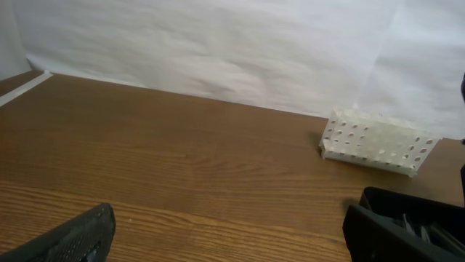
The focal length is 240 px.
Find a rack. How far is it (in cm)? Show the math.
Position in the image: (377, 142)
Edge pixels: (324, 131), (429, 153)
Span in pixels = sqrt((429 - 324)**2 + (153 - 131)**2) = 107 px
True span ~ 19.6 cm
Depth = focal length * true span / span in pixels = 240 * 19.6 / 107 = 44.0 cm
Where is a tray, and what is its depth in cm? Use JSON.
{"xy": [418, 214], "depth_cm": 34.1}
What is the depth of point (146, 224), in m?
0.284
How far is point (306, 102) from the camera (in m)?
0.615
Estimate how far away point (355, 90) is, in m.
0.591
